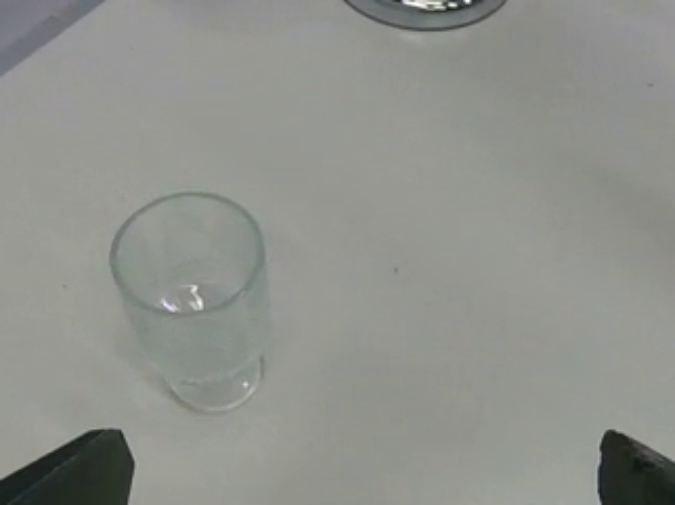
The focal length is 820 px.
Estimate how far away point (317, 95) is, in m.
0.564
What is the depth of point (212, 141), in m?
0.540
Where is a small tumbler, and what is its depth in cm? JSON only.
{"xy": [187, 256], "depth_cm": 39.8}
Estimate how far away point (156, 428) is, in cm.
44.0
